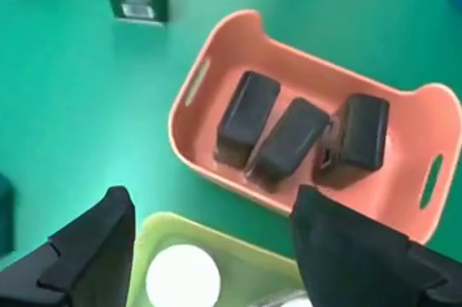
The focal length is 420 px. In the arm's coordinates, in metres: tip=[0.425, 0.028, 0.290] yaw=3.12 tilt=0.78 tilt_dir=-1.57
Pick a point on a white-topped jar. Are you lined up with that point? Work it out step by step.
White-topped jar: pixel (184, 283)
Going straight down, the gripper lands at: (194, 279)
Error right in the picture ≈ -0.006 m
Error up in the picture ≈ -0.002 m
Picture right, in the arm's axes = (cos(yaw), sin(yaw)) = (cos(3.12), sin(3.12)) = (-1.000, 0.022)
Picture up, in the arm's axes = (-sin(yaw), cos(yaw)) = (-0.022, -1.000)
Move = error right · picture right + error up · picture up = -0.006 · (-1.000, 0.022) + (-0.002) · (-0.022, -1.000) = (0.006, 0.002) m
Target = tip + move = (0.425, 0.028) + (0.006, 0.002) = (0.431, 0.030) m
Distance to move = √(0.006² + 0.002²) = 0.006 m
Lined up (within 0.02 m)? 0.006 < 0.02, so yes
